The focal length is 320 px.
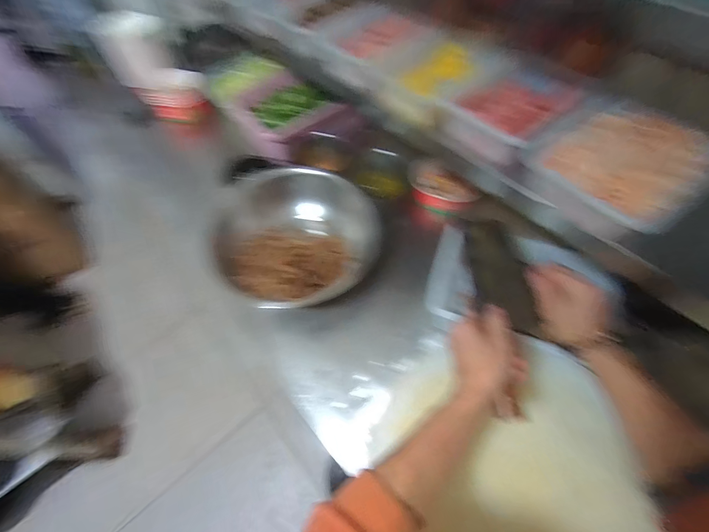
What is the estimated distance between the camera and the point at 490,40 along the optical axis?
1.833ft

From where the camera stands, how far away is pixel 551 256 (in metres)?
0.660

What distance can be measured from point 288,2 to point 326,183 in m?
0.393

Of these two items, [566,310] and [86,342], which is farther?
[86,342]

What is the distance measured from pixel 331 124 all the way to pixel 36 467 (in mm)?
1499

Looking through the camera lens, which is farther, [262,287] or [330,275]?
[330,275]

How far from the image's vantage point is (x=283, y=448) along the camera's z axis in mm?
1278

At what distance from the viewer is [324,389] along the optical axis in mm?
640

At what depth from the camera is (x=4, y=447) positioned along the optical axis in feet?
3.306

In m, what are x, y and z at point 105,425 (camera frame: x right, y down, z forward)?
(-1.035, 0.662, 1.330)

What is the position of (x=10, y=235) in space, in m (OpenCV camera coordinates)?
(-1.974, -0.177, 1.838)

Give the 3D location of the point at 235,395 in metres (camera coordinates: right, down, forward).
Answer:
(-0.513, 0.559, 1.381)

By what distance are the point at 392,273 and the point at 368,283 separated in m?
0.062

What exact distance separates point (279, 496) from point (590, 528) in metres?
1.154

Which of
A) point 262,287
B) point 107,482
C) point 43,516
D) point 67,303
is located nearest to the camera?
point 262,287

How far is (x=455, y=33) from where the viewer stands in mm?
593

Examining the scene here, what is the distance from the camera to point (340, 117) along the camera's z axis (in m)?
0.904

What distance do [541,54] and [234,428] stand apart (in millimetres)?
1556

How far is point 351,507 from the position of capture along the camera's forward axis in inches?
11.03

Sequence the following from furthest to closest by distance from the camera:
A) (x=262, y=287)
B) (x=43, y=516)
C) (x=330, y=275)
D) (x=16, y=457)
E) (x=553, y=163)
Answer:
(x=43, y=516), (x=16, y=457), (x=330, y=275), (x=262, y=287), (x=553, y=163)

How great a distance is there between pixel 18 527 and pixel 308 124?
2012mm

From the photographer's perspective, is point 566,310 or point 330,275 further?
point 330,275

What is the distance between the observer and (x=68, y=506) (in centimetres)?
147.8
